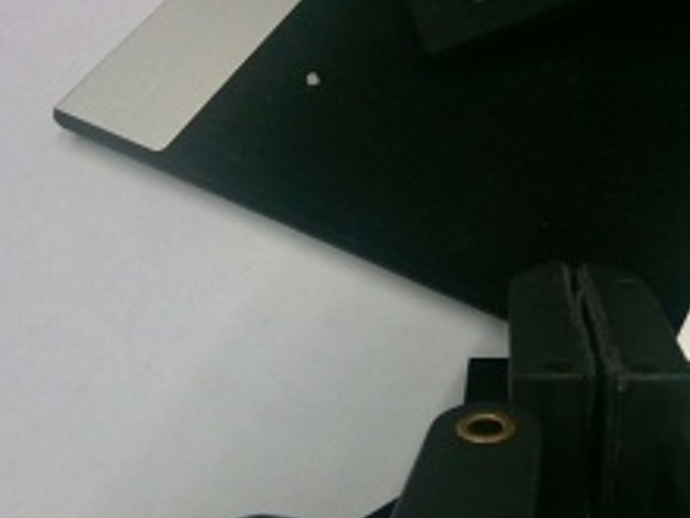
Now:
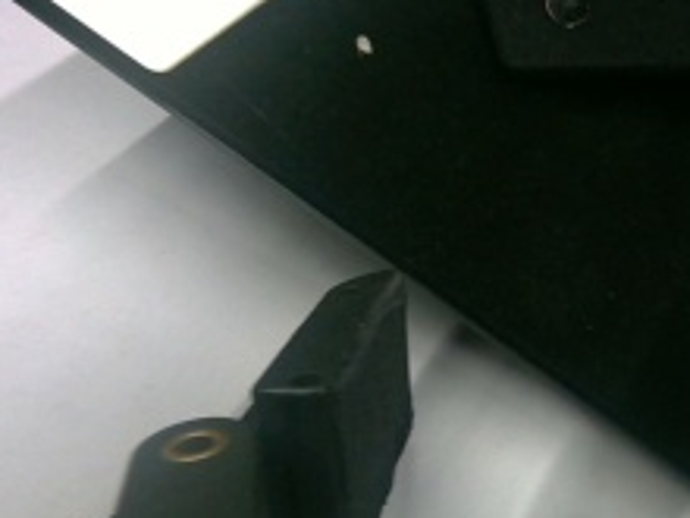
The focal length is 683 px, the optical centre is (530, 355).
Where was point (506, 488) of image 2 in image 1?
hidden
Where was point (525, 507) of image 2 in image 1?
hidden
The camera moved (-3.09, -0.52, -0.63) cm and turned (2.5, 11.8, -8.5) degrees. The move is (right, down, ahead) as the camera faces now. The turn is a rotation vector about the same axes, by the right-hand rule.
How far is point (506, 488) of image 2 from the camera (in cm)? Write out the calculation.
Same point in image 1: hidden, so can't triangulate
Estimated depth ≈ 10.9 cm
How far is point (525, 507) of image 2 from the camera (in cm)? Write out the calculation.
Same point in image 1: hidden, so can't triangulate
Estimated depth ≈ 10.8 cm
